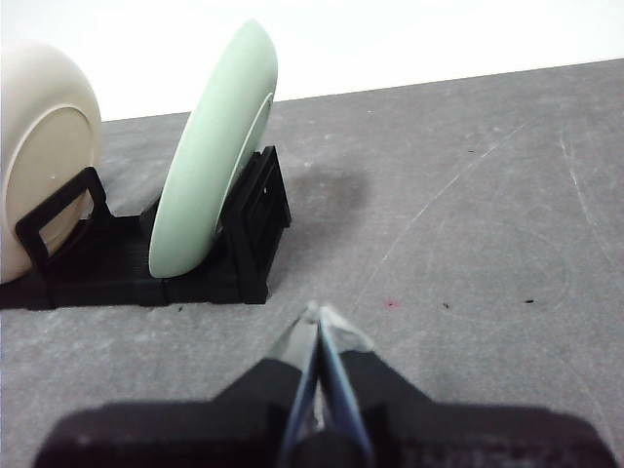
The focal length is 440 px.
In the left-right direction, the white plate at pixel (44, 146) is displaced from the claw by 20.6 cm to the left.
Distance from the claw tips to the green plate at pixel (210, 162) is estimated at 14.7 cm.
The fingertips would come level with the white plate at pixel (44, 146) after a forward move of 21.8 cm.
